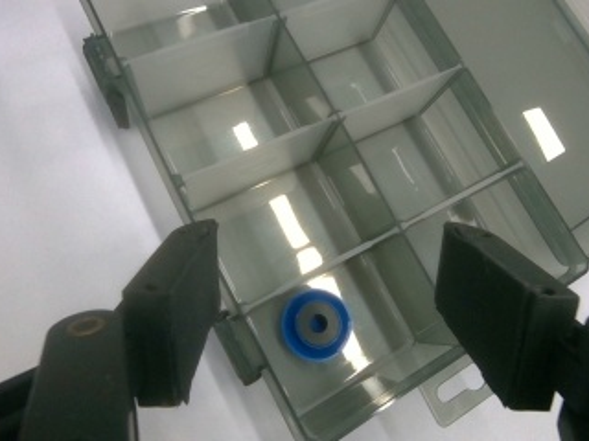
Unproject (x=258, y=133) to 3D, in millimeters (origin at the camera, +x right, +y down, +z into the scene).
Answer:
(-17, -40, 184)

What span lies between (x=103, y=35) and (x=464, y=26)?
0.186 metres

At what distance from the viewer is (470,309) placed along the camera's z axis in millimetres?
88

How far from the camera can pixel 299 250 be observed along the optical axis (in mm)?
174

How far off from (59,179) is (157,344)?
4.99 inches

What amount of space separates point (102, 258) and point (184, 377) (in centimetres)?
10.4

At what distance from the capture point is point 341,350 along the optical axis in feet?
0.526

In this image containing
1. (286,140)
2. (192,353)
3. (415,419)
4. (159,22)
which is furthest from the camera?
(159,22)

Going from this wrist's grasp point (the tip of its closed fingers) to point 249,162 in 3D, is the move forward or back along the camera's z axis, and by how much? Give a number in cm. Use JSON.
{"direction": "forward", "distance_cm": 3.4}

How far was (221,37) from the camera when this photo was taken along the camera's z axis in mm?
150

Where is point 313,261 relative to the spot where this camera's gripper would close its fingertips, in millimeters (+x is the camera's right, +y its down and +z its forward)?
(0, 9, 62)

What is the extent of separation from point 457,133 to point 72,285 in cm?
18.9

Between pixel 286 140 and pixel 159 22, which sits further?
pixel 159 22

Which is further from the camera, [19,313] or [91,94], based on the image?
[91,94]

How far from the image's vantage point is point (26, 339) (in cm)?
14.7

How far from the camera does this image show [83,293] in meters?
0.154

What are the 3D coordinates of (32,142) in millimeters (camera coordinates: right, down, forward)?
(-109, -33, 165)

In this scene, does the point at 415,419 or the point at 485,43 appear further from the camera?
the point at 485,43

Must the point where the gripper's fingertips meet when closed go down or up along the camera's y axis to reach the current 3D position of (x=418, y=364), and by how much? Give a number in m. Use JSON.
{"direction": "down", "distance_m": 0.043}

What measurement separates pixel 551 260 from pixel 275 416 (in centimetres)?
15.0

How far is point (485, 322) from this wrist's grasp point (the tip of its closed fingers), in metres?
0.045

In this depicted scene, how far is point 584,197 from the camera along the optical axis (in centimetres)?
20.8

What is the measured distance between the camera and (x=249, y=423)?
0.155 m

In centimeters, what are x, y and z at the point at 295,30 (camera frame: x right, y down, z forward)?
(0.0, -8.1, 16.8)

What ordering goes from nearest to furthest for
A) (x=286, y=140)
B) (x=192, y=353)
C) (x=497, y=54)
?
(x=192, y=353), (x=286, y=140), (x=497, y=54)

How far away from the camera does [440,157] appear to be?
199 millimetres

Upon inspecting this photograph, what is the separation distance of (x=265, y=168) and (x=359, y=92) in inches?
2.83
